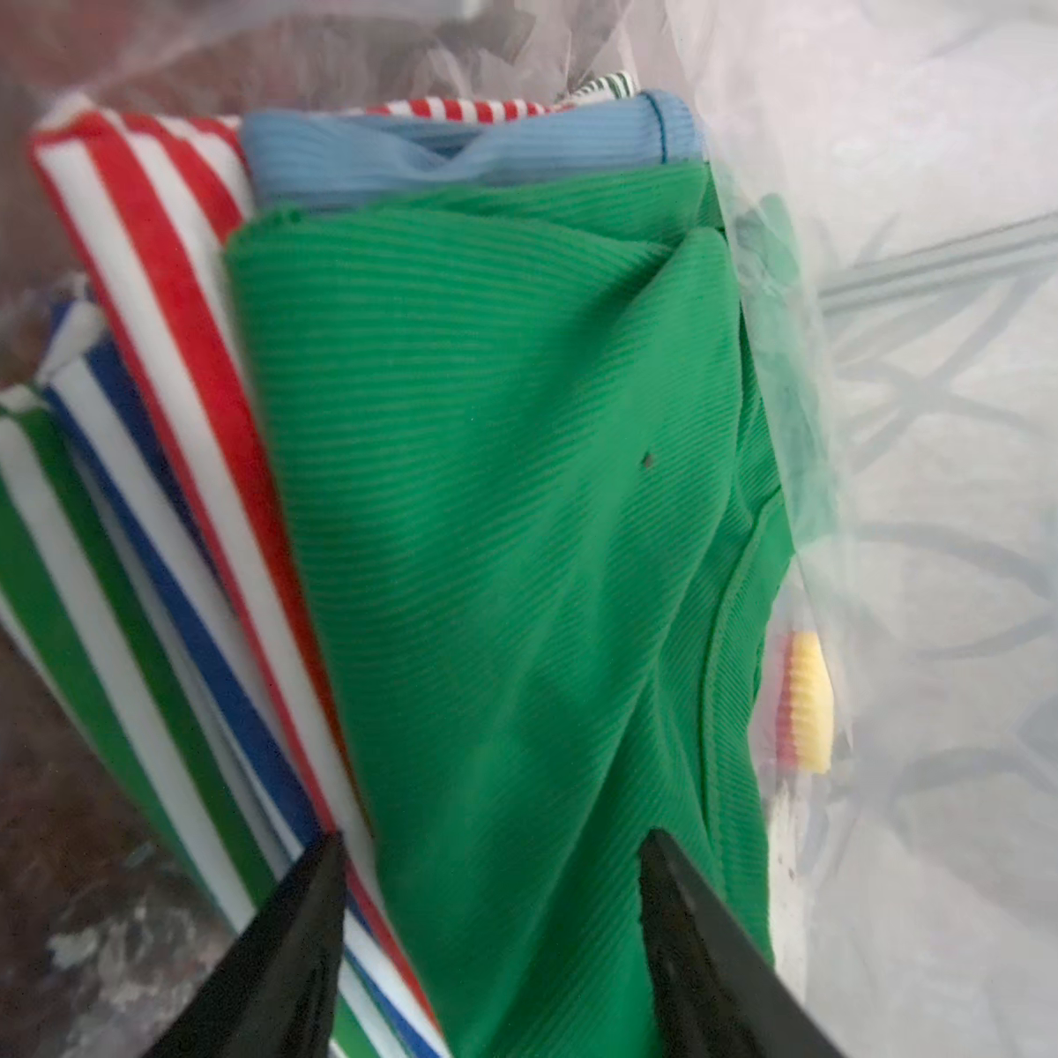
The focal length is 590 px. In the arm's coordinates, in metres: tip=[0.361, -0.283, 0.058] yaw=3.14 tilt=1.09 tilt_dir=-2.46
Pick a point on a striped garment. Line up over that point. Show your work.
Striped garment: at (143, 178)
Going straight down, the gripper lands at: (480, 858)
Error right in the picture ≈ -0.055 m
Error up in the picture ≈ 0.082 m
Picture right, in the arm's axes = (cos(yaw), sin(yaw)) = (cos(3.14), sin(3.14)) = (-1.000, 0.002)
Picture up, in the arm's axes = (-sin(yaw), cos(yaw)) = (-0.002, -1.000)
Move = error right · picture right + error up · picture up = -0.055 · (-1.000, 0.002) + 0.082 · (-0.002, -1.000) = (0.055, -0.082) m
Goal = tip + move = (0.361, -0.283) + (0.055, -0.082) = (0.416, -0.365) m
Length of the move = √(0.055² + (-0.082)²) = 0.099 m
Already lined up (within 0.02 m)? 0.099 ≥ 0.02, so no
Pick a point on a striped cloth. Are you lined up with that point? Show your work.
Striped cloth: at (37, 545)
Going straight down, the gripper lands at: (480, 858)
Error right in the picture ≈ -0.052 m
Error up in the picture ≈ 0.046 m
Picture right, in the arm's axes = (cos(yaw), sin(yaw)) = (cos(3.14), sin(3.14)) = (-1.000, 0.002)
Picture up, in the arm's axes = (-sin(yaw), cos(yaw)) = (-0.002, -1.000)
Move = error right · picture right + error up · picture up = -0.052 · (-1.000, 0.002) + 0.046 · (-0.002, -1.000) = (0.052, -0.046) m
Goal = tip + move = (0.361, -0.283) + (0.052, -0.046) = (0.413, -0.329) m
Length of the move = √(0.052² + (-0.046)²) = 0.069 m
Lined up (within 0.02 m)? 0.069 ≥ 0.02, so no
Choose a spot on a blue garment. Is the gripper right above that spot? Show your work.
Blue garment: at (325, 163)
Going straight down, the gripper lands at: (480, 858)
Error right in the picture ≈ -0.036 m
Error up in the picture ≈ 0.093 m
Picture right, in the arm's axes = (cos(yaw), sin(yaw)) = (cos(3.14), sin(3.14)) = (-1.000, 0.002)
Picture up, in the arm's axes = (-sin(yaw), cos(yaw)) = (-0.002, -1.000)
Move = error right · picture right + error up · picture up = -0.036 · (-1.000, 0.002) + 0.093 · (-0.002, -1.000) = (0.036, -0.093) m
Goal = tip + move = (0.361, -0.283) + (0.036, -0.093) = (0.397, -0.376) m
Length of the move = √(0.036² + (-0.093)²) = 0.100 m
Lined up (within 0.02 m)? 0.100 ≥ 0.02, so no
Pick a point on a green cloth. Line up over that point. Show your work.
Green cloth: at (513, 406)
Going straight down, the gripper lands at: (480, 858)
Error right in the picture ≈ -0.006 m, after correcting for the viewing angle (in raw pixels, the point is right of the landing spot)
Error up in the picture ≈ 0.068 m
Picture right, in the arm's axes = (cos(yaw), sin(yaw)) = (cos(3.14), sin(3.14)) = (-1.000, 0.002)
Picture up, in the arm's axes = (-sin(yaw), cos(yaw)) = (-0.002, -1.000)
Move = error right · picture right + error up · picture up = -0.006 · (-1.000, 0.002) + 0.068 · (-0.002, -1.000) = (0.006, -0.068) m
Goal = tip + move = (0.361, -0.283) + (0.006, -0.068) = (0.367, -0.351) m
Length of the move = √(0.006² + (-0.068)²) = 0.068 m
Already lined up (within 0.02 m)? 0.068 ≥ 0.02, so no
